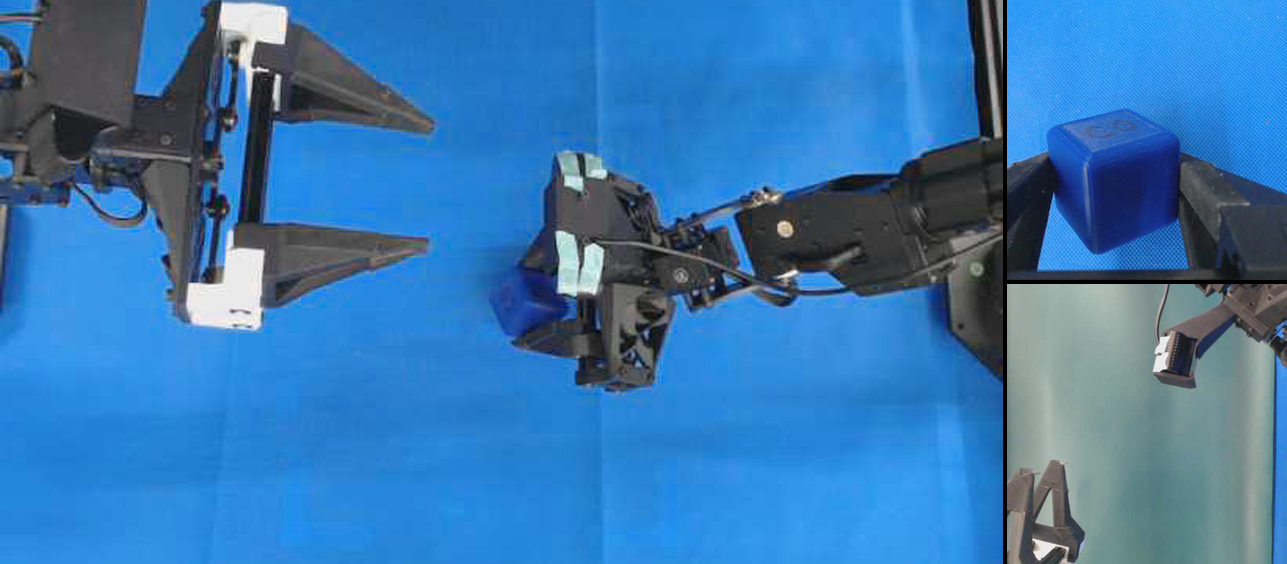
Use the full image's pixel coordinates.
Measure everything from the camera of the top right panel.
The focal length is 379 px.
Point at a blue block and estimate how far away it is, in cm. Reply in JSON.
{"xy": [1114, 178], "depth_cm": 11.8}
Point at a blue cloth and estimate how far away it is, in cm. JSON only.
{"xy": [1192, 70], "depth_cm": 19.7}
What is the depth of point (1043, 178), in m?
0.13
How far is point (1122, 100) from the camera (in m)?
0.20
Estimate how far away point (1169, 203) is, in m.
0.13
